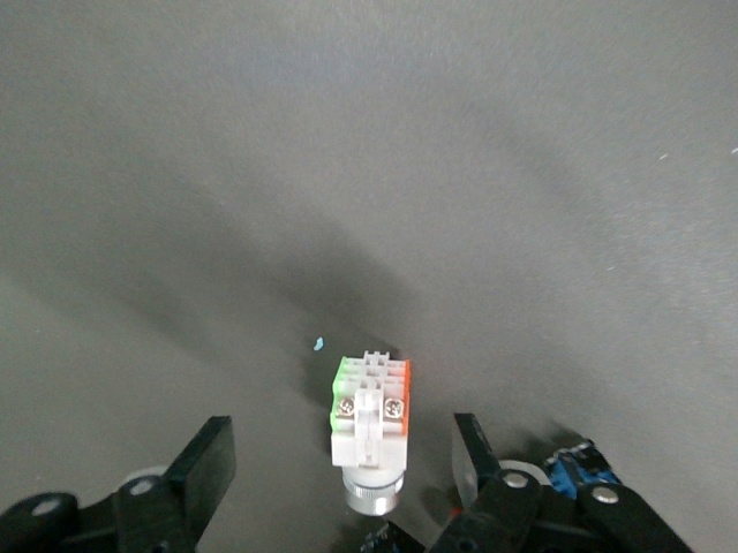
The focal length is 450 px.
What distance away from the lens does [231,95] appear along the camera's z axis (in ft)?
0.571

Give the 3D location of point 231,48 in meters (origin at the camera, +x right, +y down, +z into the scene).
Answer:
(-0.054, -0.089, 0.169)

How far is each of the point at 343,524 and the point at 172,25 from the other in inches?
9.56

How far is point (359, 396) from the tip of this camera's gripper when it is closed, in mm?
20

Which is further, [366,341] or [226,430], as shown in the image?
[366,341]

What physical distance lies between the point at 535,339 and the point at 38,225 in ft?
0.744

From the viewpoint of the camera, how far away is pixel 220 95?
0.573 feet

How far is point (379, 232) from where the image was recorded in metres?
0.184

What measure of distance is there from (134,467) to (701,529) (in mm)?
286

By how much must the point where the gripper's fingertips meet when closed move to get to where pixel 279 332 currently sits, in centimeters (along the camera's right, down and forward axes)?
(-3.2, -3.9, 3.9)

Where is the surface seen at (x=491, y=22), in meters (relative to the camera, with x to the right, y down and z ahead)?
(0.042, -0.092, 0.158)

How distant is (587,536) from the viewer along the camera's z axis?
9.7cm

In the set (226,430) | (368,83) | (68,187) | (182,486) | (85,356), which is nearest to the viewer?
(182,486)

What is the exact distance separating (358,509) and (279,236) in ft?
0.394

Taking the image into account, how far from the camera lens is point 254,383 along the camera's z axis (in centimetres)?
21.3

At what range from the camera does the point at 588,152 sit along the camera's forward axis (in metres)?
0.167

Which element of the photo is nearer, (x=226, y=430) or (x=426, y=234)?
(x=226, y=430)

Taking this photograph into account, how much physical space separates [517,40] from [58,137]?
0.617 ft

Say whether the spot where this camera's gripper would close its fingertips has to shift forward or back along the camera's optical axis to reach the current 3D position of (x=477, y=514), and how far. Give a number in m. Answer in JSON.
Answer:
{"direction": "back", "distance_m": 0.073}

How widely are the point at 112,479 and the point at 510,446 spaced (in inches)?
8.33

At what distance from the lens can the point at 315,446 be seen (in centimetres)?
22.0

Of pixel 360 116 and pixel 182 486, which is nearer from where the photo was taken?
pixel 182 486

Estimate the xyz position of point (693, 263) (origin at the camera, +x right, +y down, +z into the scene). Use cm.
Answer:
(12.7, -0.7, 17.5)

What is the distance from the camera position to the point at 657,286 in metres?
0.179

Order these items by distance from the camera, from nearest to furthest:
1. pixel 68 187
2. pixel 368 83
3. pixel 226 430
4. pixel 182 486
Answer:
pixel 182 486, pixel 226 430, pixel 368 83, pixel 68 187

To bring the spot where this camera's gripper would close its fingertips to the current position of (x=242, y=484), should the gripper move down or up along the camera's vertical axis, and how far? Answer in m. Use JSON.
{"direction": "down", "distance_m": 0.044}

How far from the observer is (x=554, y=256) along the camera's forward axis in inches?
7.09
